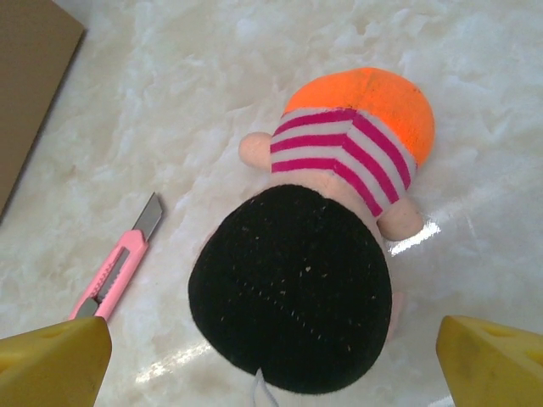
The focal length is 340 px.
<question>Suppose the lens is sharp at the distance of the thin blade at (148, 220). Is the plush toy blurry from being behind the focus or in front of the focus?</question>
<answer>in front of the focus</answer>
<question>Would a hand coming straight in from the left edge of the frame pass the thin blade's horizontal position before reaching the plush toy's?</question>
<answer>yes</answer>
<question>Would turning the camera left swing it away from or toward the thin blade?</question>
<answer>toward</answer>
<question>If the picture were mirrored top-to-bottom, would the plush toy then sit nearer the top edge than the thin blade?</question>
<answer>yes</answer>
<question>If I tell someone to run a cable straight from the camera to one object, which needs less cable, the thin blade or the plush toy?</question>
<answer>the plush toy</answer>
